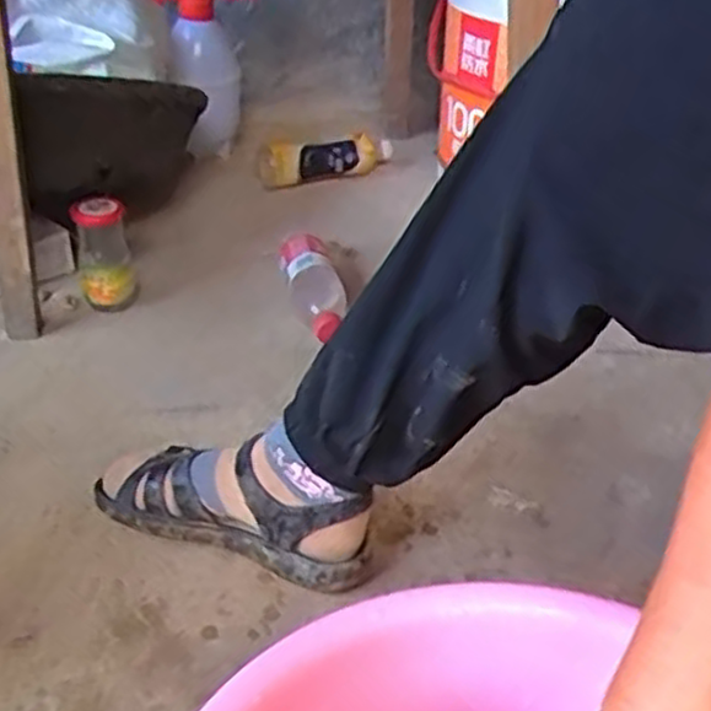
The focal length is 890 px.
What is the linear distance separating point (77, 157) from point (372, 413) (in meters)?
0.54

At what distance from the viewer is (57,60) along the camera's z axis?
1029mm

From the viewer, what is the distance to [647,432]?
2.814 feet

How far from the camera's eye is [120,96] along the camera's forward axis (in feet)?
3.35

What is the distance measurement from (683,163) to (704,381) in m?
0.52

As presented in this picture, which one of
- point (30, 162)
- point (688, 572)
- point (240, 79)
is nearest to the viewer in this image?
point (688, 572)

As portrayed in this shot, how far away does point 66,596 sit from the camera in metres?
0.67

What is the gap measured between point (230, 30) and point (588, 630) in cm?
114.9

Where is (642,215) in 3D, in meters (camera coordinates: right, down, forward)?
(0.148, -0.072, 0.467)

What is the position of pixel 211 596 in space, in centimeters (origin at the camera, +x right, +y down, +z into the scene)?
(-11.0, 18.5, 67.7)

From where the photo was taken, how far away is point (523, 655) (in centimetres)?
55.4

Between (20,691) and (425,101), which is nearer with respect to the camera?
(20,691)

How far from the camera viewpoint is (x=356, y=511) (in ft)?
2.20

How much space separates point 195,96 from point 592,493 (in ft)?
2.49

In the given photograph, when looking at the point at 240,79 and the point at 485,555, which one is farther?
the point at 240,79

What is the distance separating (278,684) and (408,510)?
12.32 inches

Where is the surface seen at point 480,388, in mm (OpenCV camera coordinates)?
(80, 21, 572)

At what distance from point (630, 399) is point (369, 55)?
0.87 m

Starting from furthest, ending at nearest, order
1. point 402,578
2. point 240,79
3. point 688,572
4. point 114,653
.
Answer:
point 240,79 → point 402,578 → point 114,653 → point 688,572

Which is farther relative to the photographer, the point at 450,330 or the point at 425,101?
the point at 425,101

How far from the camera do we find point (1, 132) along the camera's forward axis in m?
0.90

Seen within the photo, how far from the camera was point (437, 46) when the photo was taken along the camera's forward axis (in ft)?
4.33

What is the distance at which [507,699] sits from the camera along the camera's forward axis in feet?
1.81
